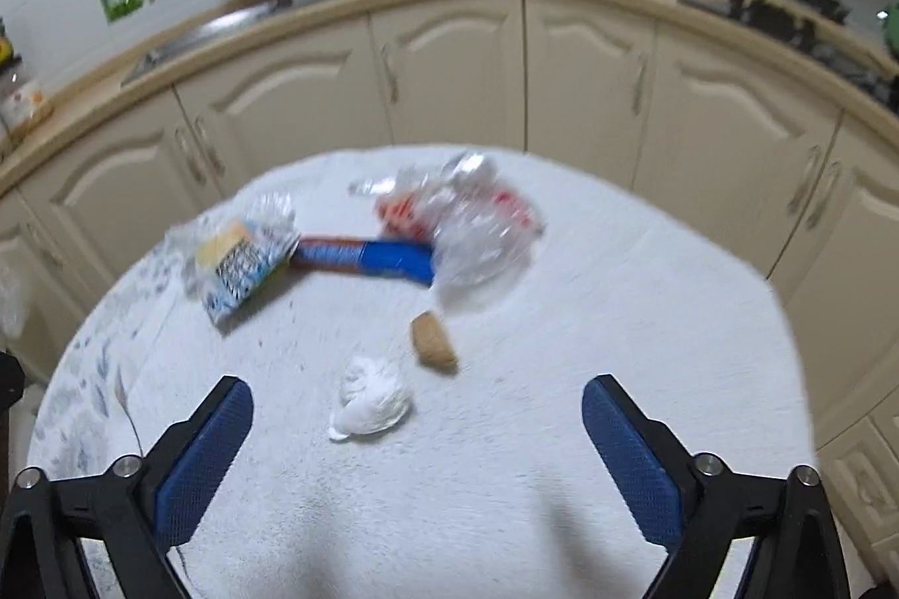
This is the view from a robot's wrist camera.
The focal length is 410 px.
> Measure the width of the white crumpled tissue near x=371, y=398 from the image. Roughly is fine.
35 mm
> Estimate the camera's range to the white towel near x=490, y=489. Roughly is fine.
167 mm
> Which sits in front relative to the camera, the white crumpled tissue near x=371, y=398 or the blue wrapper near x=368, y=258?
The white crumpled tissue
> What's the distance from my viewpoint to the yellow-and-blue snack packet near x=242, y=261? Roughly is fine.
255 mm
